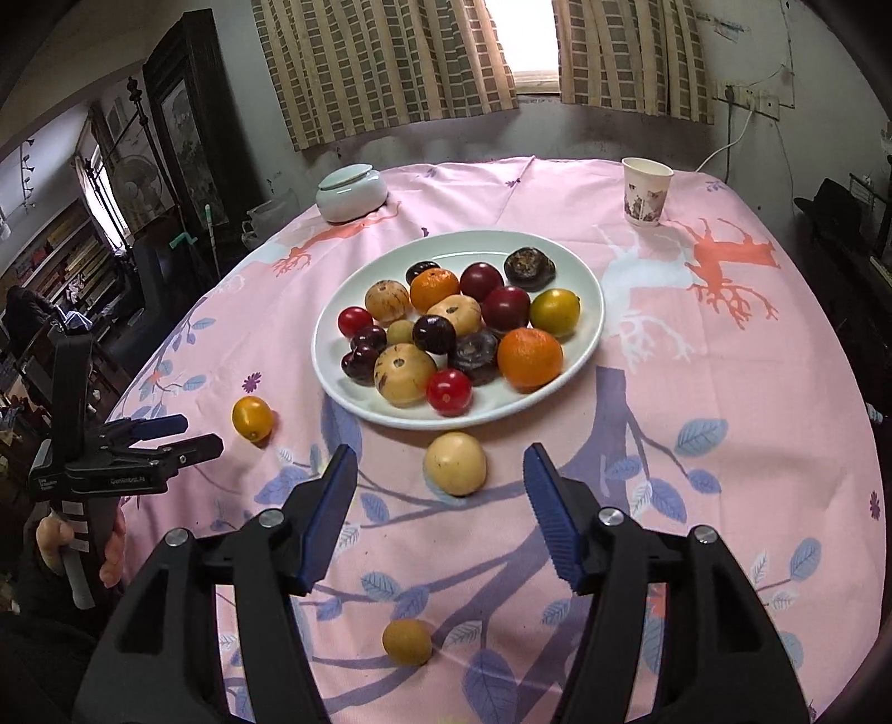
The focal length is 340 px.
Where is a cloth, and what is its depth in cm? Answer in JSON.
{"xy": [697, 390], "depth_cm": 20.2}
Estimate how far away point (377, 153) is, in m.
1.16
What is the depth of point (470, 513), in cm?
19.5
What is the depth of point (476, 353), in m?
0.25
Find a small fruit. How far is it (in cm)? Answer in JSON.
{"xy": [407, 642], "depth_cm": 13.0}
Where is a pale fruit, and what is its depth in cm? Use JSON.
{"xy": [455, 464], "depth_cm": 18.7}
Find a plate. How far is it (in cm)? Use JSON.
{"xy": [591, 329], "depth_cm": 23.9}
